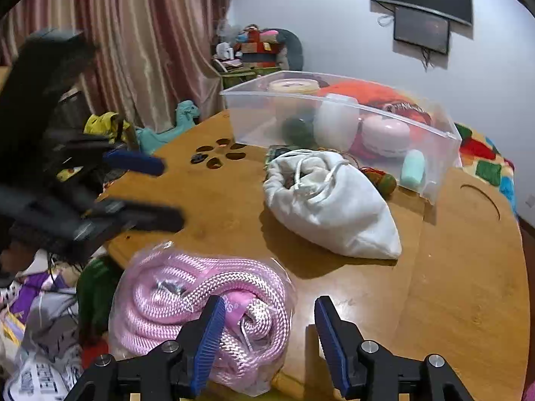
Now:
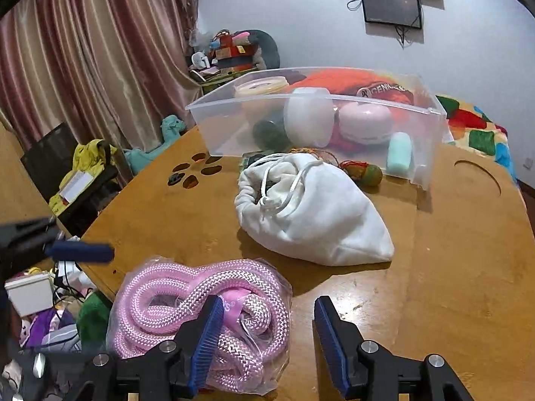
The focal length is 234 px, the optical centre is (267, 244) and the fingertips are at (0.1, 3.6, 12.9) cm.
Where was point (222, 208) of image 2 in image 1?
[246, 192]
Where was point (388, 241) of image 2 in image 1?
[397, 241]
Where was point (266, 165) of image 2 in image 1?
[298, 157]
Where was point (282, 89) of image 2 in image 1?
[314, 92]
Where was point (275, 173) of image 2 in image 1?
[307, 165]
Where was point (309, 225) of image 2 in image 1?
[336, 214]
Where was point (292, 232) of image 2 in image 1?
[321, 217]
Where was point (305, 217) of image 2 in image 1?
[333, 206]
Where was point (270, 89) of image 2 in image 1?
[302, 90]
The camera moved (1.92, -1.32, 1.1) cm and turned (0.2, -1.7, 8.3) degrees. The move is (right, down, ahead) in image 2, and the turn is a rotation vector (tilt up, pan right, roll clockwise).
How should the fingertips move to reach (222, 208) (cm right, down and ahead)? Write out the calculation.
Match in image 1: (246, 192)
Lens distortion: small
With the camera's turn undone = (246, 192) rotated by (-0.2, 1.7, -8.3) degrees = (246, 196)
Parallax in x = 246 - 222 = 24 px
Pixels from centre = 246 - 267 = -21 px
Depth = (focal length * move right - pixels from centre * move ahead) / parallax = (234 * 1.92 - (-21) * 1.1) / 24 = (449.28 - (-23.1)) / 24 = 472.38 / 24 = 19.7 cm
Right of the camera = (x - centre x) * depth / focal length = (222 - 267) * 19.7 / 234 = -3.8 cm
Down from the camera = (y - centre y) * depth / focal length = (208 - 244) * 19.7 / 234 = -3.0 cm
Offset = (right, down, depth) - fingertips = (-3.8, -3.0, 19.7) - (0.1, 3.6, 12.9) = (-3.9, -6.6, 6.8) cm
If I closed now, would that point be between the fingertips? no
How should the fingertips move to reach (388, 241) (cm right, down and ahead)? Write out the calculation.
Match in image 1: (397, 241)
Lens distortion: too large to triangulate
Depth ~ 13.7 cm
Right of the camera ~ 7.8 cm
Down from the camera ~ -0.2 cm
Offset = (right, down, depth) - fingertips = (7.8, -0.2, 13.7) - (0.1, 3.6, 12.9) = (7.7, -3.8, 0.8) cm
If I closed now, would that point be between the fingertips? no
